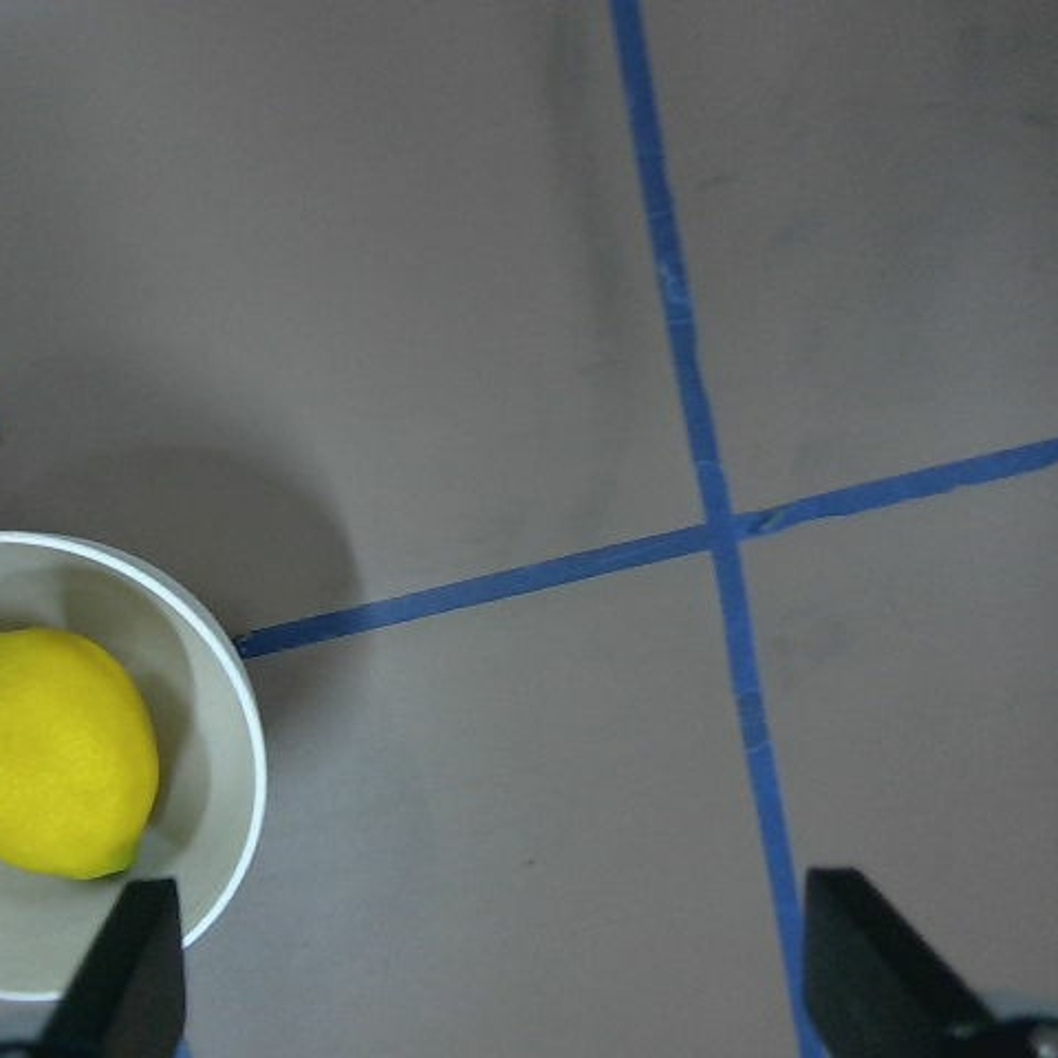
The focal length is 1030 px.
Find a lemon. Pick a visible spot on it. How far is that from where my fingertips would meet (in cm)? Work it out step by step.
Where the fingertips would meet: at (485, 898), depth ~ 16.0 cm
Lemon: at (40, 739), depth ~ 32.3 cm
Ahead = object depth - fingertip depth = 32.3 - 16.0 = 16.3 cm
Right of the fingertips ~ -12.8 cm
Down from the fingertips ~ 0.9 cm
Distance = sqrt(ahead**2 + right**2 + down**2) = sqrt(16.3**2 + (-12.8)**2 + 0.9**2) = 20.7 cm
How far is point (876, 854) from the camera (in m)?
0.393
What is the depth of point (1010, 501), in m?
0.368
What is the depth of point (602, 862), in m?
0.392
